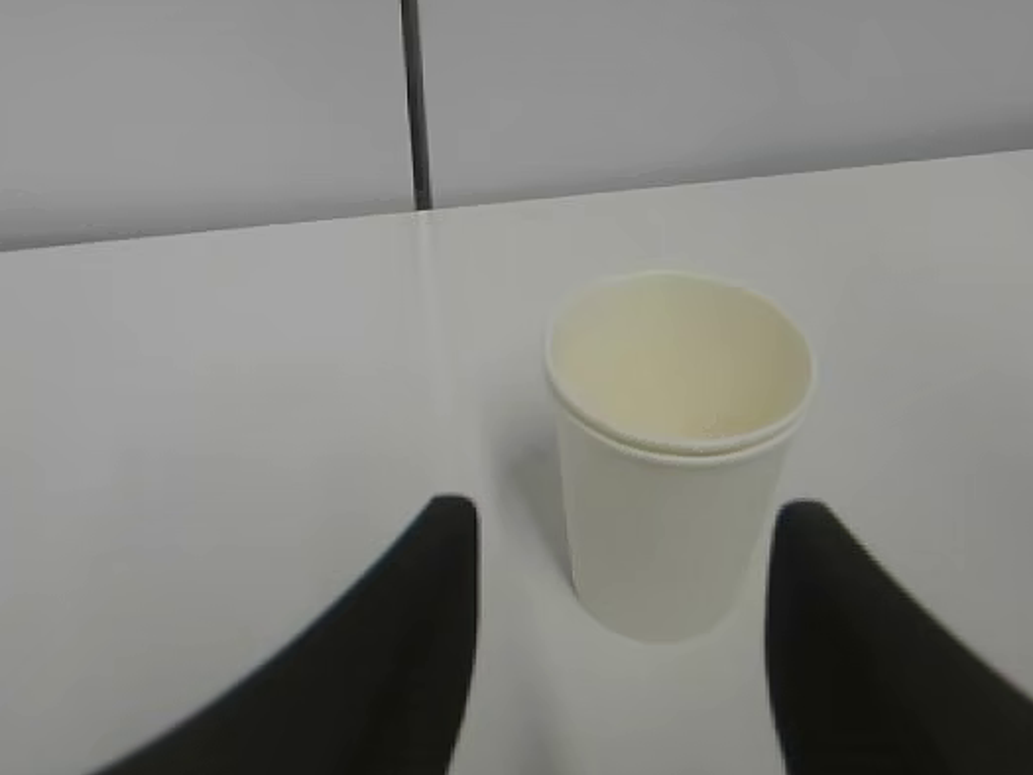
I'd like the distance from the camera to the cup at 679,372.
=> Estimated at 11.5 inches.
How long is the cup at 679,372 at its longest point?
=> Best guess, 3.9 inches.
